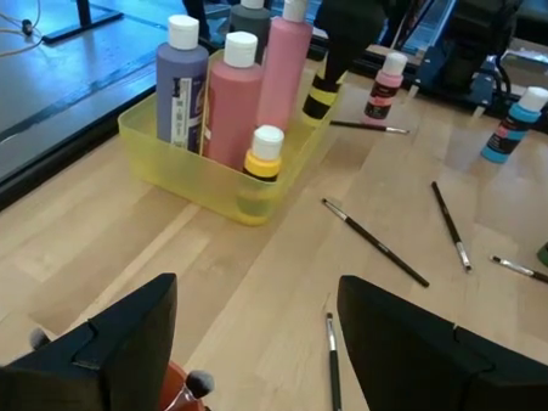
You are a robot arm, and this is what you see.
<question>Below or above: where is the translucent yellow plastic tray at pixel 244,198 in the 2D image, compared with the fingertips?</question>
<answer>In the 2D image, the translucent yellow plastic tray at pixel 244,198 is above the fingertips.</answer>
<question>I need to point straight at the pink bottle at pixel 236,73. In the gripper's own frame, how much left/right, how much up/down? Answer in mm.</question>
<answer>Aligning the claw with the pink bottle at pixel 236,73 in the end effector's frame takes 3mm right and 61mm up.</answer>
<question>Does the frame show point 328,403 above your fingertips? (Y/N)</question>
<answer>N.</answer>
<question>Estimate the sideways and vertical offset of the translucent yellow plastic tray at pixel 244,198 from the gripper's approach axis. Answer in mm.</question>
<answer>It's 13mm right and 53mm down in the gripper's frame.</answer>
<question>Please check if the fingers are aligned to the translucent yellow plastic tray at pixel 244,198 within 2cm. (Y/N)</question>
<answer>N.</answer>
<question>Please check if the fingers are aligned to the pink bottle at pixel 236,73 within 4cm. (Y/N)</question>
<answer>N.</answer>
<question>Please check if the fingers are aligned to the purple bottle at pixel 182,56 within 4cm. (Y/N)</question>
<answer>N.</answer>
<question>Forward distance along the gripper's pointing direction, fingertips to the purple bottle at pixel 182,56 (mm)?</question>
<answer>It's 291mm.</answer>
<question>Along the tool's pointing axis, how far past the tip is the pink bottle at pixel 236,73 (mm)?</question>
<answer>Roughly 269mm.</answer>
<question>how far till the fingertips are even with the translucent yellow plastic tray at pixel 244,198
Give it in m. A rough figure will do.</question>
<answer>The translucent yellow plastic tray at pixel 244,198: 0.27m.</answer>
